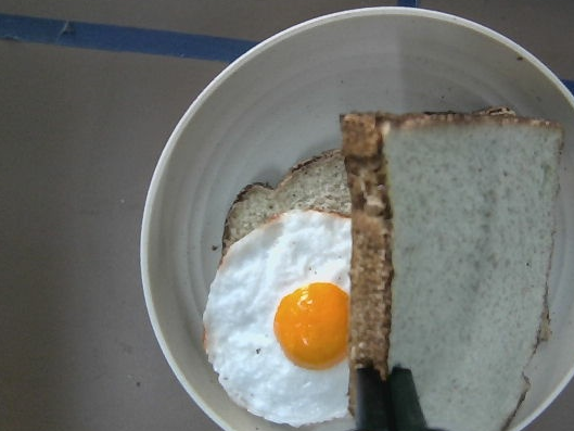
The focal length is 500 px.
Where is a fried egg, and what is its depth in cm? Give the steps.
Position in the image: (276, 309)
Endpoints: (274, 421), (278, 216)
Size in pixels = sqrt((278 - 274)**2 + (421 - 216)**2) = 205 px
Actual size ~ 8.8 cm
Distance from the camera = focal length * actual size / size in pixels = 500 * 8.8 / 205 = 21.5 cm
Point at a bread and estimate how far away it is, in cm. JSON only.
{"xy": [455, 190], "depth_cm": 14.8}
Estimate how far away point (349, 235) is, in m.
0.205
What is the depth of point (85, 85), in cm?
20.9
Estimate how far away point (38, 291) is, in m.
0.220
